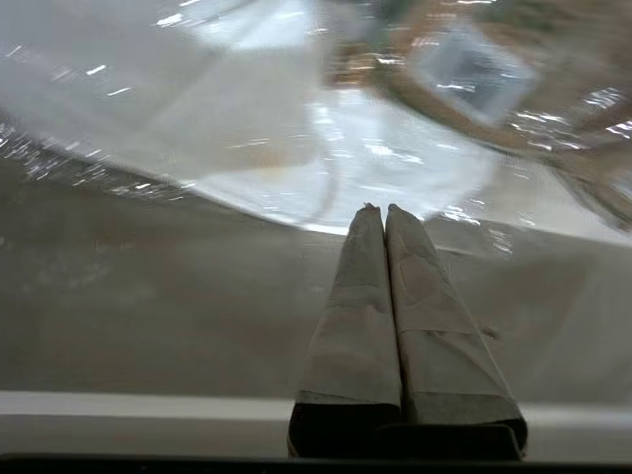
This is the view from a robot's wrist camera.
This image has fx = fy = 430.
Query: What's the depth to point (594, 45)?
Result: Somewhere near 196mm.
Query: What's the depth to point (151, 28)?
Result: Somewhere near 205mm.
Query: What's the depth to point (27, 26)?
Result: Somewhere near 197mm.
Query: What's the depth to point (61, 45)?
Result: Somewhere near 204mm.
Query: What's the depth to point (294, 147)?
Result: Somewhere near 238mm.
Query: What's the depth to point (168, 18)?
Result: Somewhere near 202mm.
